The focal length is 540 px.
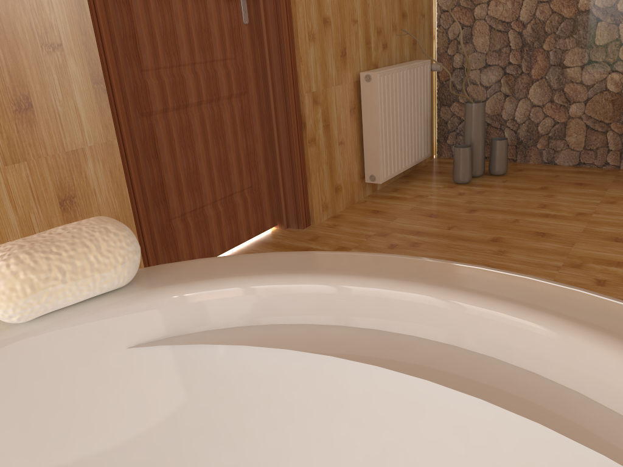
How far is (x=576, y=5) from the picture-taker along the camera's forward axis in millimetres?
3041

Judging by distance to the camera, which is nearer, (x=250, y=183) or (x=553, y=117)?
(x=250, y=183)

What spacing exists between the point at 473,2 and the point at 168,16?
2.12 m

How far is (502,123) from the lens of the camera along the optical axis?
3495 millimetres

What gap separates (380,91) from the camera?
2.84 metres

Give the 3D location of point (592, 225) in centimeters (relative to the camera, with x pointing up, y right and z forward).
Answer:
(3, 127, 244)

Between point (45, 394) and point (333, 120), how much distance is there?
7.72 feet

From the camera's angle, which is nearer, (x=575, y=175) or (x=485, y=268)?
(x=485, y=268)

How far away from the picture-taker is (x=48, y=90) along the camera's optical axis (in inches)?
60.7

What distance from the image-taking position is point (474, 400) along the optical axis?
1.72ft

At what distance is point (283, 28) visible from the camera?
2373 mm

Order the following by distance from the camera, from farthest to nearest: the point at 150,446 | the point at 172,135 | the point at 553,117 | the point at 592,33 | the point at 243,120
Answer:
the point at 553,117 > the point at 592,33 > the point at 243,120 > the point at 172,135 > the point at 150,446

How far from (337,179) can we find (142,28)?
1.27 m

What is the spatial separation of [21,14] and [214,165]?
99cm

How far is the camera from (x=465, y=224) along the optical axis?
258cm

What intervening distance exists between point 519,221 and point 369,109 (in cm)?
97

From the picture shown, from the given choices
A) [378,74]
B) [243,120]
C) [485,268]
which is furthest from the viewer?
[378,74]

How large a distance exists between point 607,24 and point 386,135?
1.37 m

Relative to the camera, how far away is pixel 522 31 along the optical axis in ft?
10.6

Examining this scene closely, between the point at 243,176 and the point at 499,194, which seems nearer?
the point at 243,176

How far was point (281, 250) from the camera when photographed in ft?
8.11

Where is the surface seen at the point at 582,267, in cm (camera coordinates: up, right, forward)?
(-13, 103, 206)

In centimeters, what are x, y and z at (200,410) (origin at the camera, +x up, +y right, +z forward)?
(-20, -13, 62)
